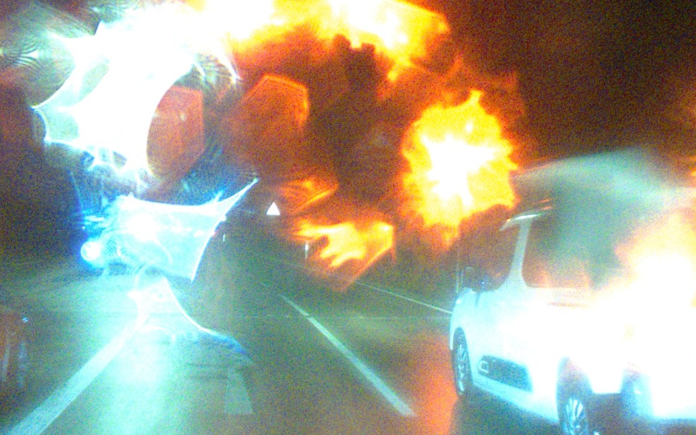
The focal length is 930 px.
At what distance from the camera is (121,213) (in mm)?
40192

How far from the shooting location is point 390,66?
3396cm

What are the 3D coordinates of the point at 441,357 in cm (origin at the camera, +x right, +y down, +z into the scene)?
(115, 166, 1171)

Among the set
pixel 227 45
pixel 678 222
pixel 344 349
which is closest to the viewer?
pixel 678 222

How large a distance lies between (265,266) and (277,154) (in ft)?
22.6

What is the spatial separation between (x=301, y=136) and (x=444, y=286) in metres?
36.5

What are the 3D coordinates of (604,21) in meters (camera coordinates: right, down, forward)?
(5.62, -4.10, 21.19)

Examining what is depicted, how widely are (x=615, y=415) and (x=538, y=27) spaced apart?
646 inches

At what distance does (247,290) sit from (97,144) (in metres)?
27.9

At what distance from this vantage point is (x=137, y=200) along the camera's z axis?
40.4m

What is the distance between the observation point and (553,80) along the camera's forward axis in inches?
1079

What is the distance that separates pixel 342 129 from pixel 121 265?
76.4 feet

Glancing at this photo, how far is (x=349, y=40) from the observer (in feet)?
71.7

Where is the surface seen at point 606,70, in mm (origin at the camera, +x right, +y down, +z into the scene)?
(6564, -3552, 24492)

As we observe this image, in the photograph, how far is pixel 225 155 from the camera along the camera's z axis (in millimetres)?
59404

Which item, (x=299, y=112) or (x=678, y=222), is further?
(x=299, y=112)

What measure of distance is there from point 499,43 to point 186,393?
24.8 meters

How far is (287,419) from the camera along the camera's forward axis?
7.75 m

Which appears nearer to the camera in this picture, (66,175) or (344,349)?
(344,349)

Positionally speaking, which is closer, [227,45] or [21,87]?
[227,45]

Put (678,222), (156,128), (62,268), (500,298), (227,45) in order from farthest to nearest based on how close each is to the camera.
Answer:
(156,128) > (62,268) > (227,45) > (500,298) > (678,222)

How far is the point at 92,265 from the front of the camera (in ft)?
106

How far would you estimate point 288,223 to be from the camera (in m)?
59.7
